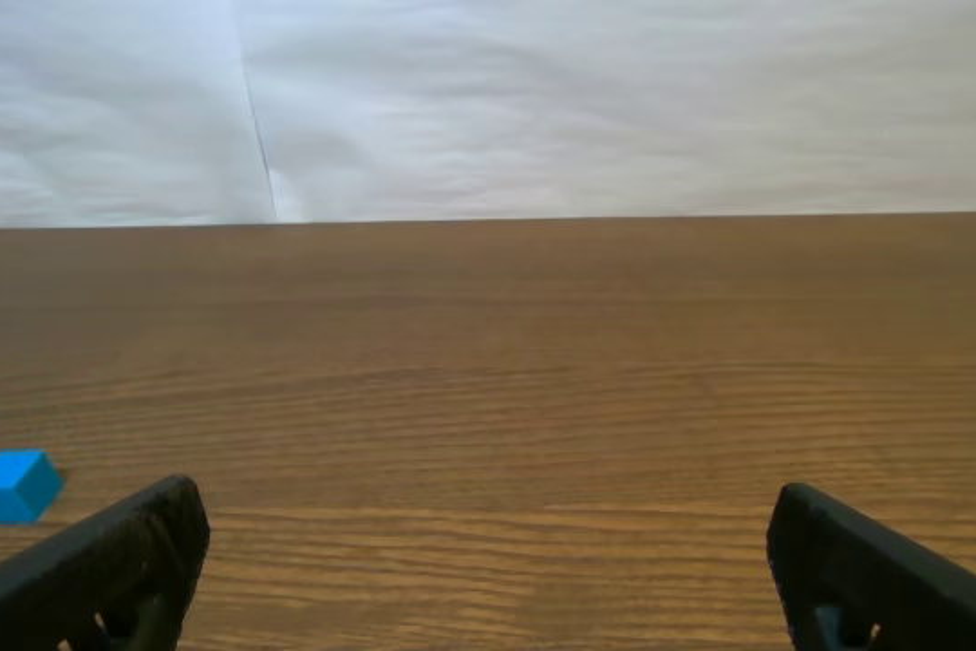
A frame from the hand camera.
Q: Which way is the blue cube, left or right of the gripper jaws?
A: left
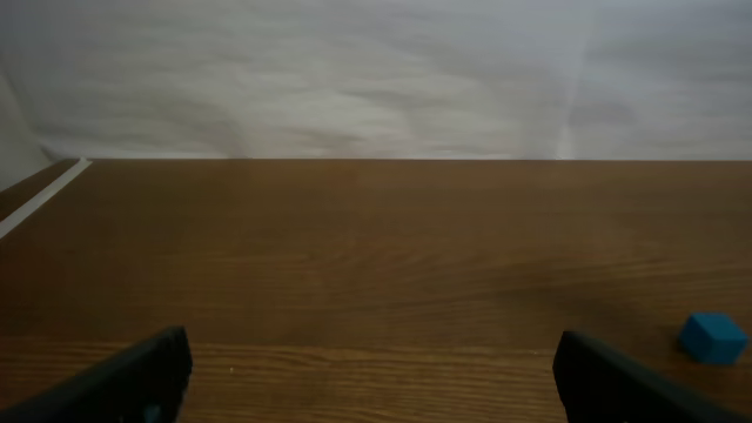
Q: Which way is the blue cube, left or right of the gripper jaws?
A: right
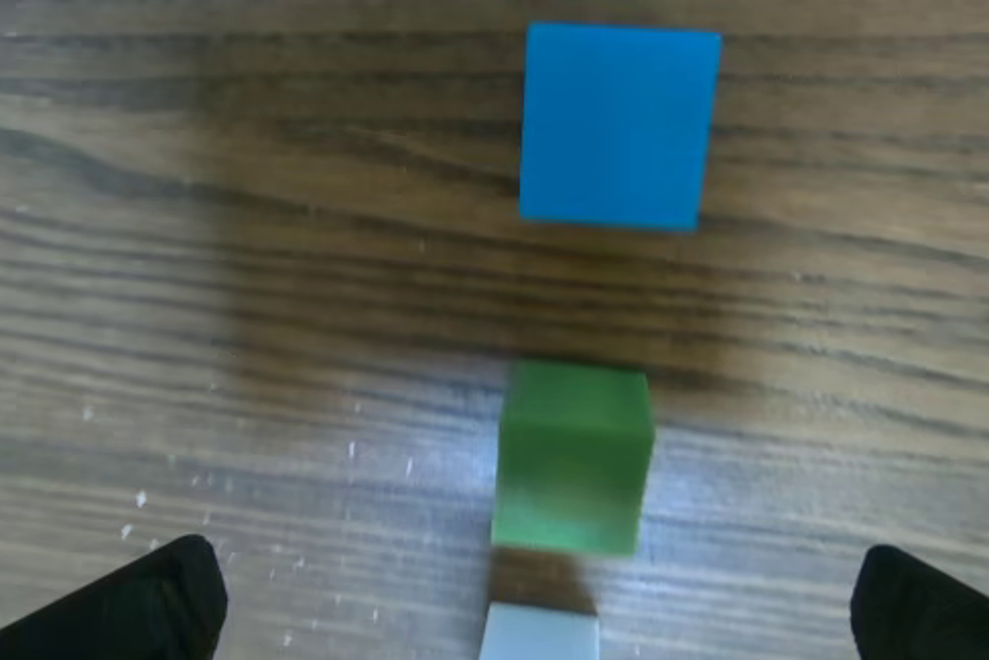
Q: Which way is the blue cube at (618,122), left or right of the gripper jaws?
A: right
